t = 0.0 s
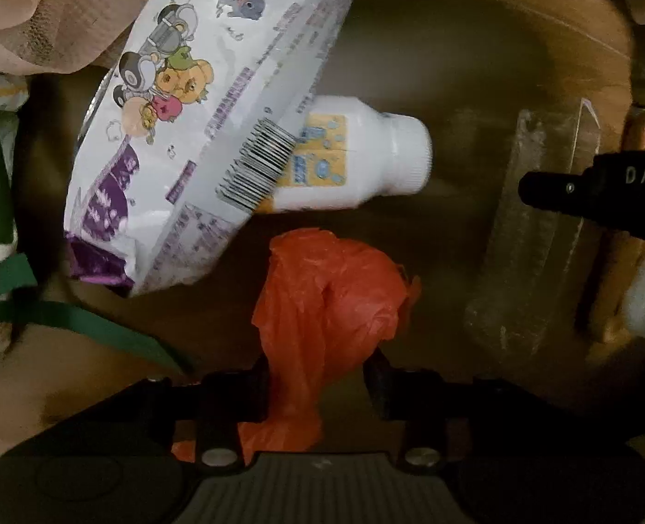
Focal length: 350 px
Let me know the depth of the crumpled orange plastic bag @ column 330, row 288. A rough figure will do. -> 119 mm
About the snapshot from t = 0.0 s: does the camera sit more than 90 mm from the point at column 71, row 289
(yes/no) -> yes
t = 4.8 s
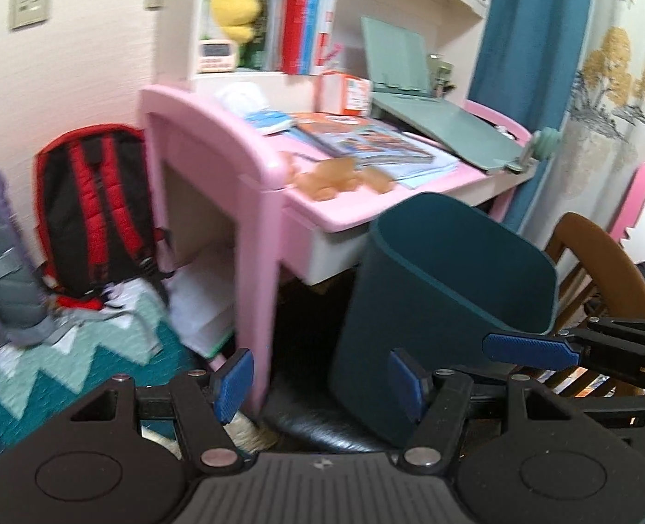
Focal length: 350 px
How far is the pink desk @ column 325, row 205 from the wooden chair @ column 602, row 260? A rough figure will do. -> 478 mm
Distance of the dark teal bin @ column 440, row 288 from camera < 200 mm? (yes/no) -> no
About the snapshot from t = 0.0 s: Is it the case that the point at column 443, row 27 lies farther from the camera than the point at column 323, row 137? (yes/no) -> yes
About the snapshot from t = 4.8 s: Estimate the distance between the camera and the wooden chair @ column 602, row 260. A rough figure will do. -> 445 mm
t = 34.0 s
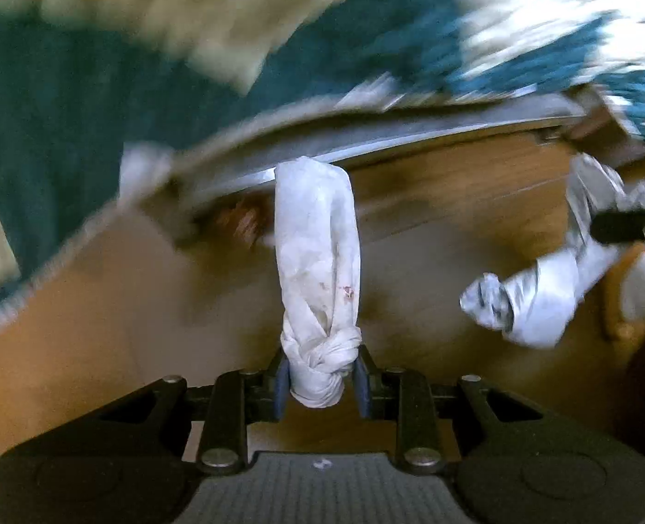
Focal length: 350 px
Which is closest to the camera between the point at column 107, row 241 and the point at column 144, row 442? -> the point at column 144, row 442
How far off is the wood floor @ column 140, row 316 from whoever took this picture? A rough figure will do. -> 349 mm
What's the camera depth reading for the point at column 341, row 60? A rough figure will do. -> 143 mm
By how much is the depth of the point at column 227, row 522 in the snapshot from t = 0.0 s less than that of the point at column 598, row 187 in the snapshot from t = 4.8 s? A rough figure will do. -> 932 mm
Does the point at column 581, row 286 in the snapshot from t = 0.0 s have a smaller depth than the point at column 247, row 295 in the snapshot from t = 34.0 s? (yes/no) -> yes
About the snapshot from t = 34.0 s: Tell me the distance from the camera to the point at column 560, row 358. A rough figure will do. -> 420 mm
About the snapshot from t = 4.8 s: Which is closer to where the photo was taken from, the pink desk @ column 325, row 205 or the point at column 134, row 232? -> the pink desk @ column 325, row 205
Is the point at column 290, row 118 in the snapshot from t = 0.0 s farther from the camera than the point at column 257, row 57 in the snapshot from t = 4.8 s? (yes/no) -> no
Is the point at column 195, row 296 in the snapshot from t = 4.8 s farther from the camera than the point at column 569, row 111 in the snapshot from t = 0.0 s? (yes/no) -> yes
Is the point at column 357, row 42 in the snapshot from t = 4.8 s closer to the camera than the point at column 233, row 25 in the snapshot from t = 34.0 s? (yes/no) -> no
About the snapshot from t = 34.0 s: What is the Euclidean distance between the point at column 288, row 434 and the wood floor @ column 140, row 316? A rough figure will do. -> 207 mm
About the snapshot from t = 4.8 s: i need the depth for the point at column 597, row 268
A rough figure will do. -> 454 mm
